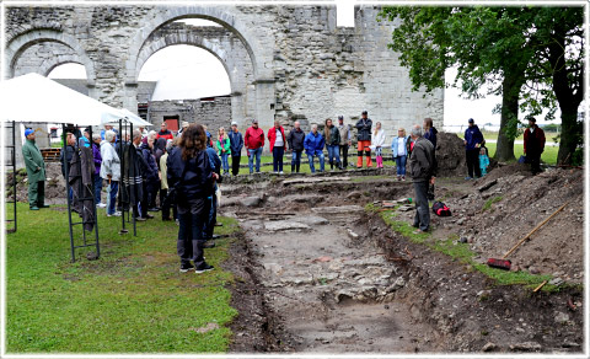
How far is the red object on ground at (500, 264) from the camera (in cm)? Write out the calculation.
Edges: (486, 261), (511, 265)
True span ≈ 31.1 cm
Span in pixels = √((511 - 486)² + (265 - 261)²) = 25 px
Focal length ≈ 520 px
Distance = focal length · true span / span in pixels = 520 · 31.1 / 25 = 646.9 cm
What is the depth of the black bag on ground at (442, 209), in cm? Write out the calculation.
Edges: (432, 209), (450, 209)
True span ≈ 34.6 cm
Span in pixels = 450 - 432 = 18 px
Distance = focal length · true span / span in pixels = 520 · 34.6 / 18 = 999.6 cm
